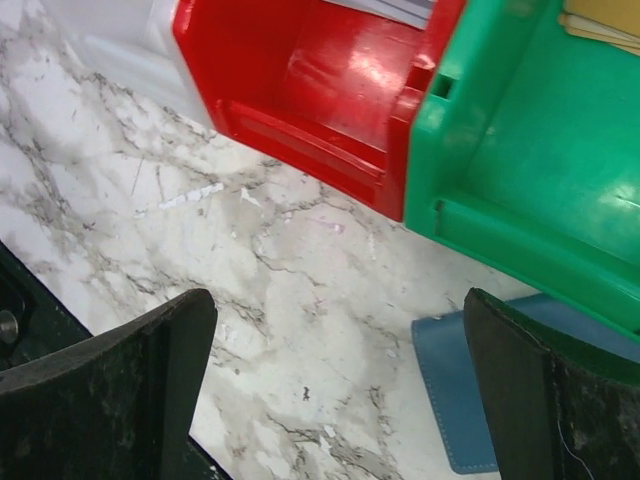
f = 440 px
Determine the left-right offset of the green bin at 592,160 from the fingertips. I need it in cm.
11.5 centimeters right

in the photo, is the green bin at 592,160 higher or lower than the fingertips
higher

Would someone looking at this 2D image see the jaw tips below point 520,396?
no

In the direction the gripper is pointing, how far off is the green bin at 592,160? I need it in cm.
7.3 centimeters

